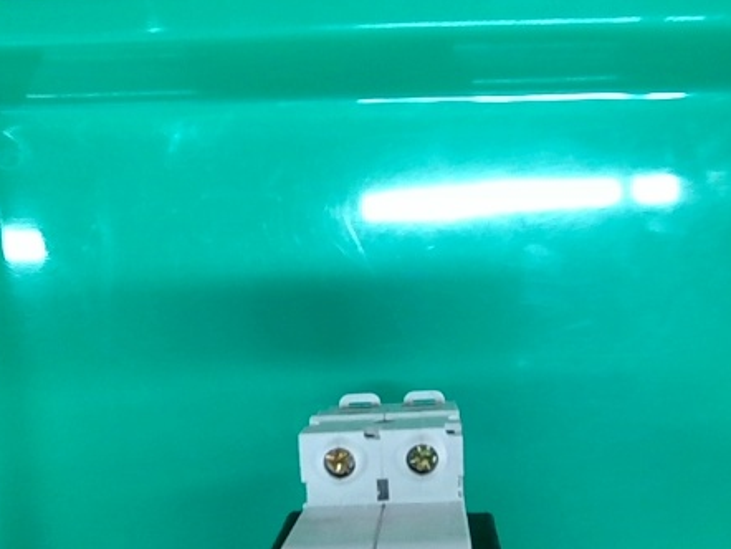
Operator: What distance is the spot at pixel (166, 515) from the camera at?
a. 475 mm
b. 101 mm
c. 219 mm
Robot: c
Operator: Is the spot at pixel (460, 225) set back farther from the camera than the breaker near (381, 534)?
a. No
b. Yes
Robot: b
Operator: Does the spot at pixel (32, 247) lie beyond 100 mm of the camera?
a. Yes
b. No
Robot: a
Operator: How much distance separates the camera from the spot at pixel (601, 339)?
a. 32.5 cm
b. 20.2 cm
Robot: b
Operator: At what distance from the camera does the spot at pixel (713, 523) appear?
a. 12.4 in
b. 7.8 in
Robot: b
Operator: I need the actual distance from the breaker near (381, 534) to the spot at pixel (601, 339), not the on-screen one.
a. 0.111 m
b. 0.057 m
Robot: a
